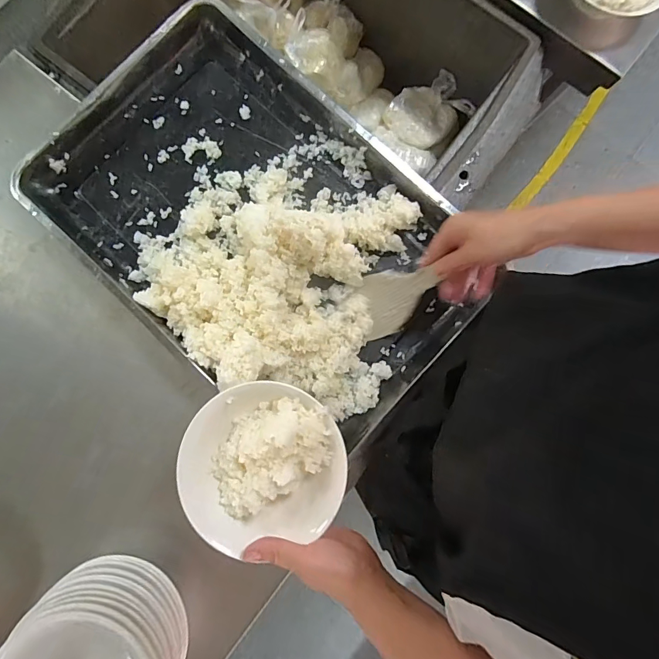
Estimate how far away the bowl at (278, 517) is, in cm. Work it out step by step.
Opposite edges: (242, 383), (241, 558)
Physical size ≈ 18.1 cm
Size in pixels = √((242 − 241)² + (558 − 383)²) = 175 px
Focal length ≈ 400 px
Depth = focal length × physical size / size in pixels = 400 × 18.1 / 175 = 41.4 cm
